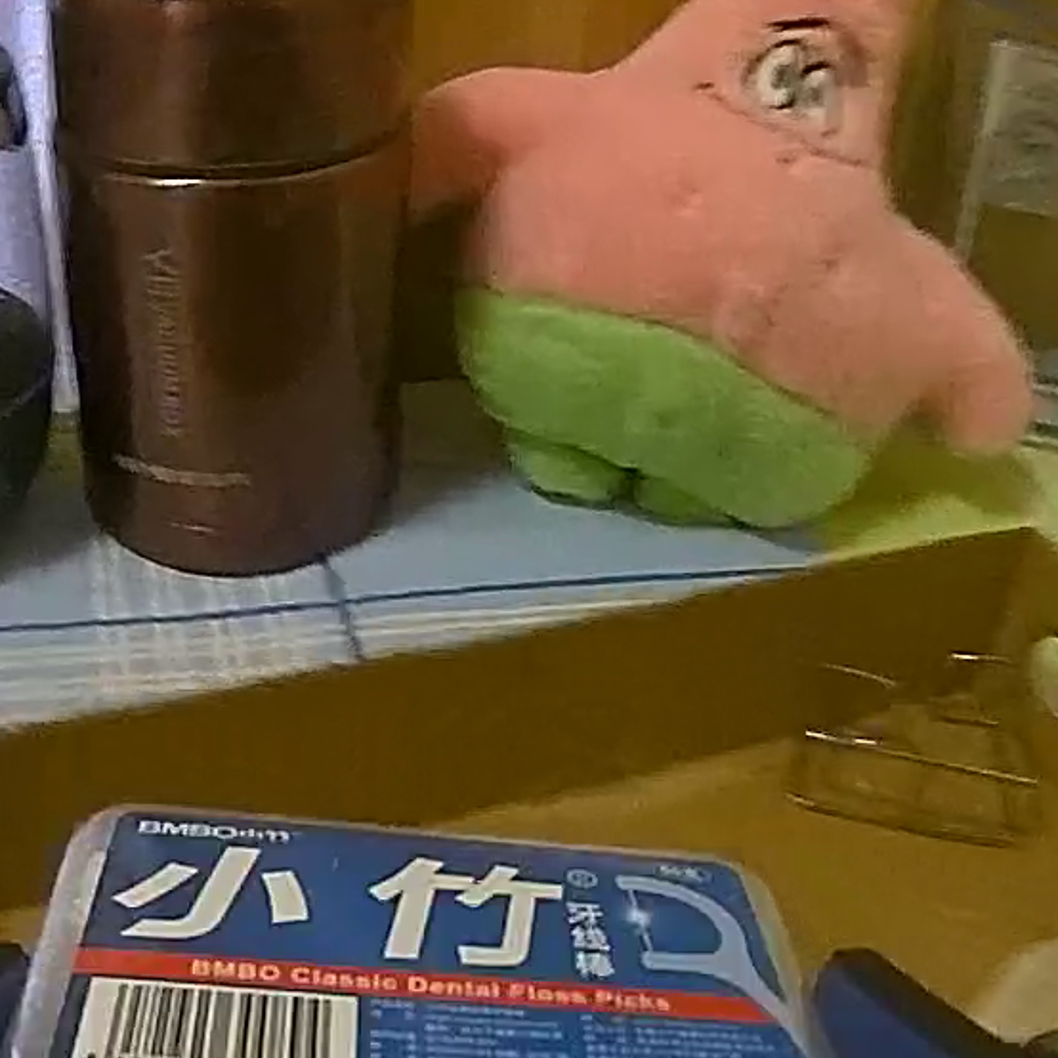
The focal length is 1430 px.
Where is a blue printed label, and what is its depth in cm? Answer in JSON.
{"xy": [423, 1034], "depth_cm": 12.7}
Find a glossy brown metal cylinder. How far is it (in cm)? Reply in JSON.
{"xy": [232, 249], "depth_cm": 39.4}
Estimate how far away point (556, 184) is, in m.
0.438
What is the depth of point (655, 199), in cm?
42.2
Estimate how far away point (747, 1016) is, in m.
0.131
